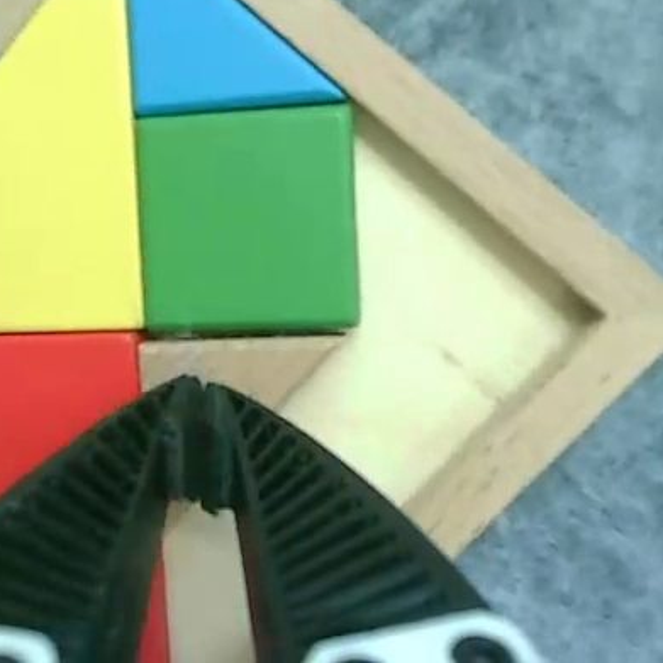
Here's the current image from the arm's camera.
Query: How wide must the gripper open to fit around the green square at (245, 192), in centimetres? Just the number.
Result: 3.6
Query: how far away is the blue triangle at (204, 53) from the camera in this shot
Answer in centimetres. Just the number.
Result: 12.5
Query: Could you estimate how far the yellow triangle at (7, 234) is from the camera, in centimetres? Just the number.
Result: 13.3
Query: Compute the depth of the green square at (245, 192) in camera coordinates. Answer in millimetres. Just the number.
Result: 126
